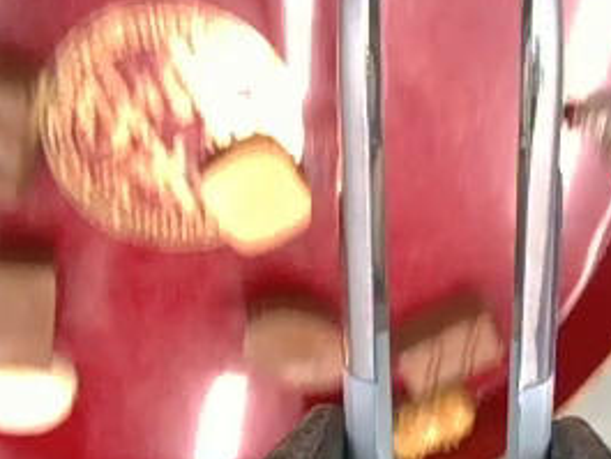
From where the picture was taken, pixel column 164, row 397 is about 338 mm away.
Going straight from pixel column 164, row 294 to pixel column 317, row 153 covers 66 mm.
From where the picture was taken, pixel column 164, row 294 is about 318 mm away.
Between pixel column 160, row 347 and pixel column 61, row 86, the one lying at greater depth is pixel column 160, row 347.
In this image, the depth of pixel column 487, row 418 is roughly 337 mm.
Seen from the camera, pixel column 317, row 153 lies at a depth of 298 mm.
